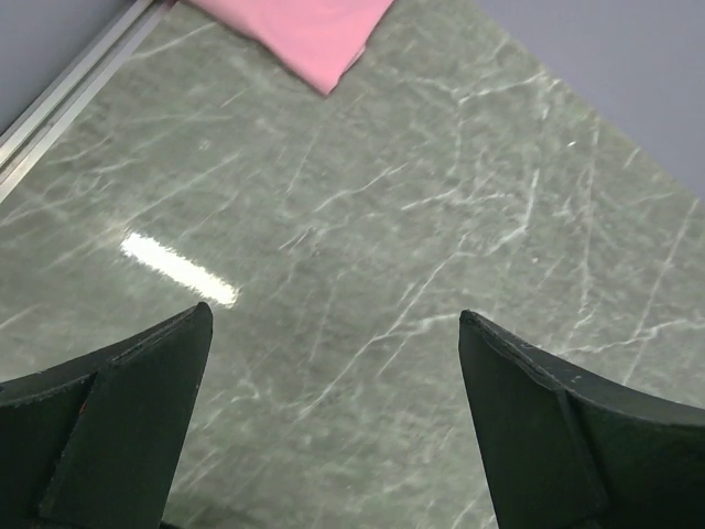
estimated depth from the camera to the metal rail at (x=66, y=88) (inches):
14.9
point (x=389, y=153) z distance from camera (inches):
19.5
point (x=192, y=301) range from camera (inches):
15.2
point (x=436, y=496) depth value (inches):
17.3
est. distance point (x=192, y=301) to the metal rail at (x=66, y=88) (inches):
8.6
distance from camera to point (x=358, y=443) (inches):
16.5
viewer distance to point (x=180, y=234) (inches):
15.4
